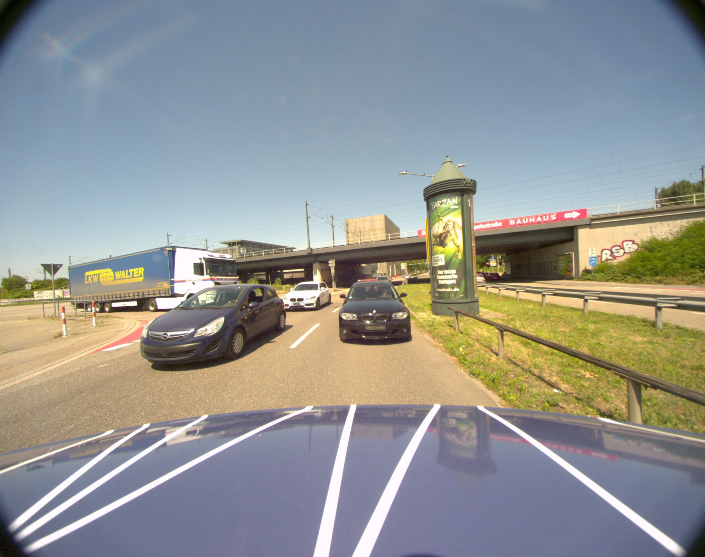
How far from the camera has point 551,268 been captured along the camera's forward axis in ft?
112

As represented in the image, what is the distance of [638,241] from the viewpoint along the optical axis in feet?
82.1

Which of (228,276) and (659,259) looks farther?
(659,259)

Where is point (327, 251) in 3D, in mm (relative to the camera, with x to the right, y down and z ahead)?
(-4514, -4939, 41465)

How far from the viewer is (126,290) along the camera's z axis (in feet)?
57.3

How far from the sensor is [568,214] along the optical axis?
27274 mm

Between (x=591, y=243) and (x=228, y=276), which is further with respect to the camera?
(x=591, y=243)

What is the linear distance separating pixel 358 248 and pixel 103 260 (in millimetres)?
28326

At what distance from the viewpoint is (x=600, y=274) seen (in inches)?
989

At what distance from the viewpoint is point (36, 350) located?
7414 mm

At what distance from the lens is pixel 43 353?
6937mm

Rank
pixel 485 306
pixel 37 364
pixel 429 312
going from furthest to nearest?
pixel 485 306
pixel 429 312
pixel 37 364

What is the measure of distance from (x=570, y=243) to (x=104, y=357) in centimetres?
3945

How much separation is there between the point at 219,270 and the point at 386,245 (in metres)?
24.9

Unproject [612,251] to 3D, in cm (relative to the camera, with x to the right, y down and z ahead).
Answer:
(2715, -310, 2598)

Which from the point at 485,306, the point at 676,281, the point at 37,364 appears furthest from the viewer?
the point at 676,281

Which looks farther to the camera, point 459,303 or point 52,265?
point 52,265

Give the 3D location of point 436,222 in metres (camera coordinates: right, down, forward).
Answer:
(2.69, -1.92, 8.04)

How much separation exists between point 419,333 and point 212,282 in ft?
42.1

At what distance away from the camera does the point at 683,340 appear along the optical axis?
5.27 m

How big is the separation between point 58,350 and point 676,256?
3642 centimetres

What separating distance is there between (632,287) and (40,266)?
134 ft

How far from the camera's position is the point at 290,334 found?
7472 millimetres
